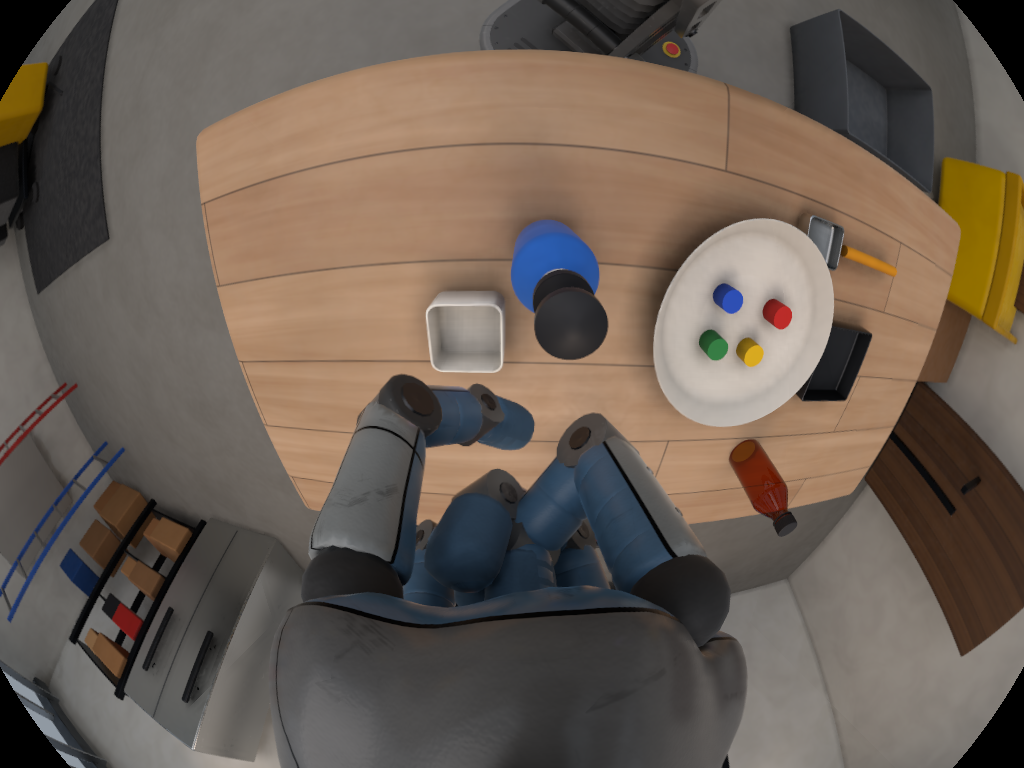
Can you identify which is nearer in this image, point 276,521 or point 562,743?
point 562,743

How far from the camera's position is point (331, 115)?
25.8cm

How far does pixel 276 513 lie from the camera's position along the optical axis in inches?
76.39

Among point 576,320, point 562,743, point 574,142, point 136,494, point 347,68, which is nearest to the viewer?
point 562,743

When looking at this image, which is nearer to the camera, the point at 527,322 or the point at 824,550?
the point at 527,322

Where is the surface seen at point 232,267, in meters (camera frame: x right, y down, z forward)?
(-0.367, -0.153, 0.344)

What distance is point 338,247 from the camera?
1.109 feet

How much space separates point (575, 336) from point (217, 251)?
0.479 metres

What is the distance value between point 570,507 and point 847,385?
1.977ft

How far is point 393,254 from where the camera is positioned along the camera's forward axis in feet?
1.127

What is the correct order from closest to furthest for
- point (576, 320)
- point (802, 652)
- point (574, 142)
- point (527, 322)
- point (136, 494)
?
point (576, 320), point (574, 142), point (527, 322), point (802, 652), point (136, 494)

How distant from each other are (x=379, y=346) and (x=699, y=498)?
0.563 metres

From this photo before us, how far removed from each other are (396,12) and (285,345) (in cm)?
112.8

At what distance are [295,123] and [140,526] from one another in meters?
4.401

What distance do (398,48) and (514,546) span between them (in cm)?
128.2

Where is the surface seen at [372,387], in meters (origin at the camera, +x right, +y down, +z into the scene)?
(-0.181, 0.005, 0.434)

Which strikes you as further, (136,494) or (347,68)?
(136,494)

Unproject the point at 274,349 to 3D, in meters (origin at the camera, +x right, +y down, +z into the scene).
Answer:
(-0.327, -0.047, 0.408)

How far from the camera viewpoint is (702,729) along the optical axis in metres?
0.022

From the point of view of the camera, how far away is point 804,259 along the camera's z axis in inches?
11.45

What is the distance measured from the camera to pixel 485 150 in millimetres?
286

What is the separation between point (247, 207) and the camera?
11.97 inches

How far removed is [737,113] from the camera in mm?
238
